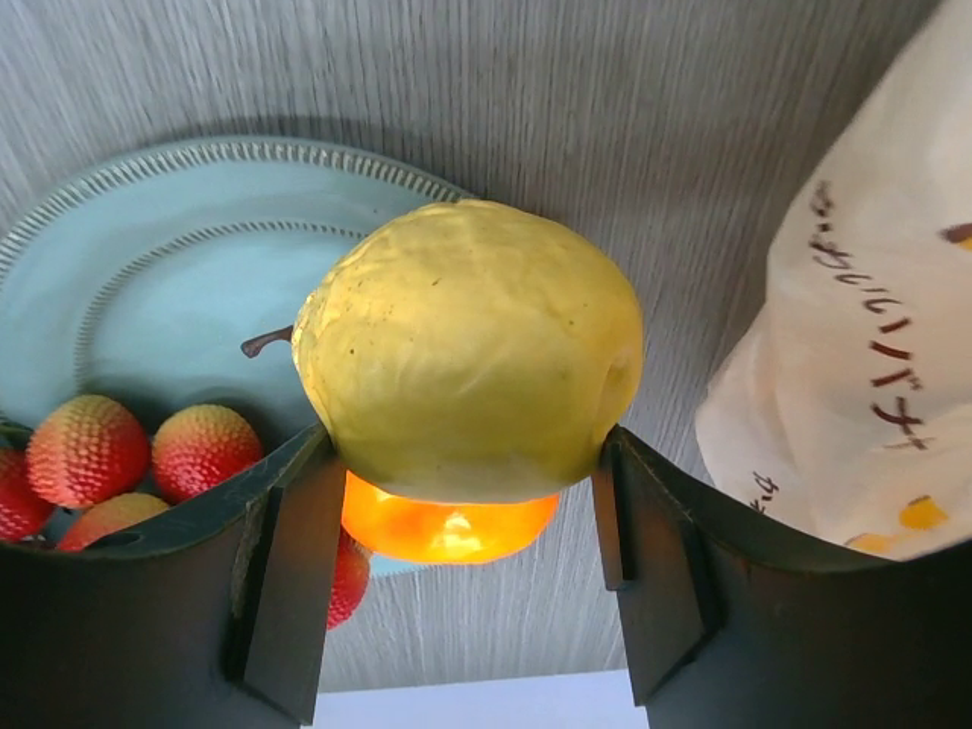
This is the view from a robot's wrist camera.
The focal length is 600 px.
[request] On the image's horizontal axis, does the plate located at (169, 258) fall left or right of the orange located at (448, 527)?
[reply] left
[request] left or right: which way does the plate located at (169, 258) go to reach the yellow apple?
[reply] right
[request] Would the yellow apple turn out too wide for fingers spreading to 6 inches?
[reply] no
[request] Camera-relative depth: does the orange located at (448, 527) move closer or farther to get to the yellow apple?
[reply] closer
[request] From the camera's point of view, does the plate located at (169, 258) need to move closer or farther to get to the yellow apple?
[reply] closer
[request] In the image, should the orange located at (448, 527) move up or down to reach the plate located at (169, 258)?
[reply] up
